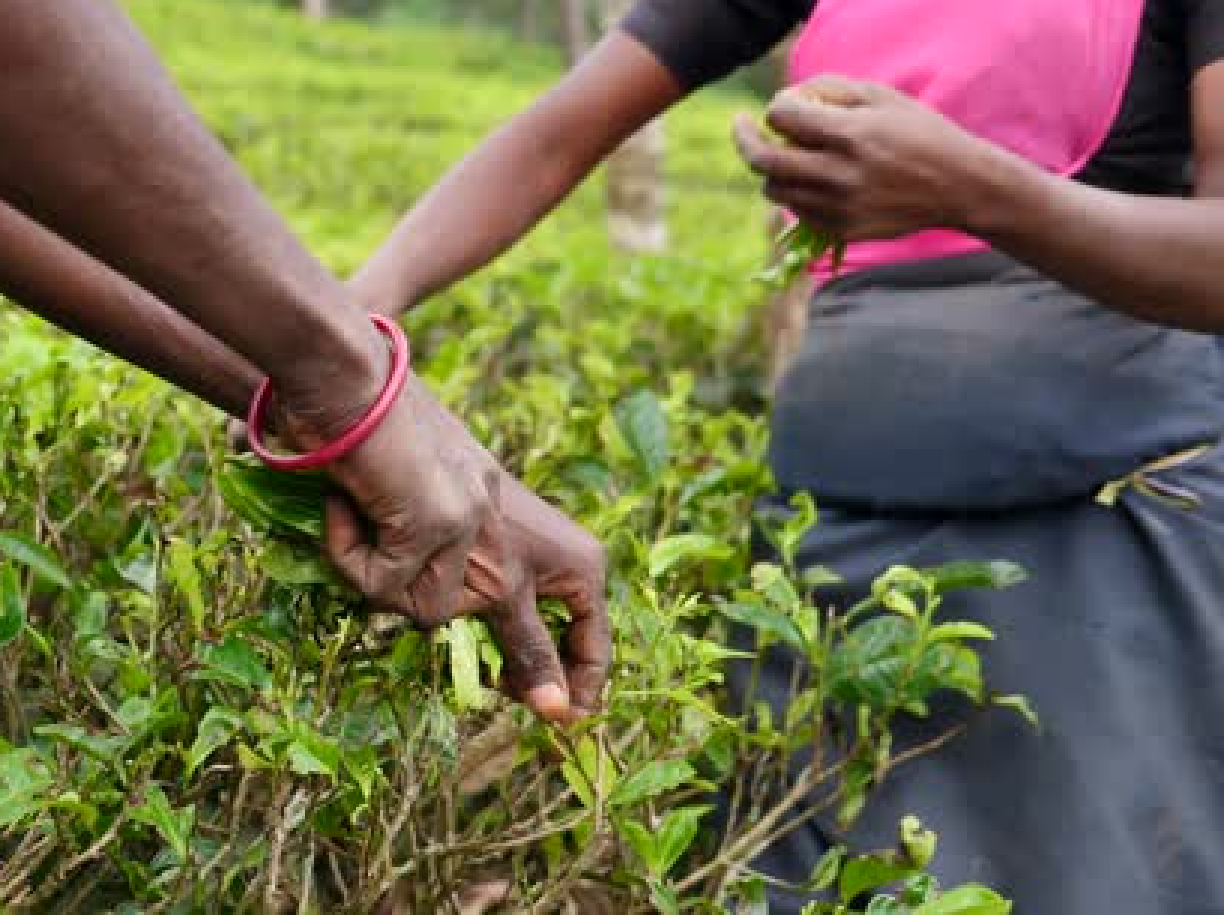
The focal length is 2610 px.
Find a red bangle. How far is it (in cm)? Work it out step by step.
Position in the image: (348, 435)
Edge pixels: (261, 461), (408, 360)
Size in pixels = sqrt((408 - 261)^2 + (461 - 360)^2) = 178 px
Real size: about 6.9 cm
Distance from the camera = focal length * real size / size in pixels = 2610 * 6.9 / 178 = 101.2 cm
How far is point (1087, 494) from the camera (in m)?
1.39
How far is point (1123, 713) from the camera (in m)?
1.36
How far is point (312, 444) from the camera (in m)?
1.02
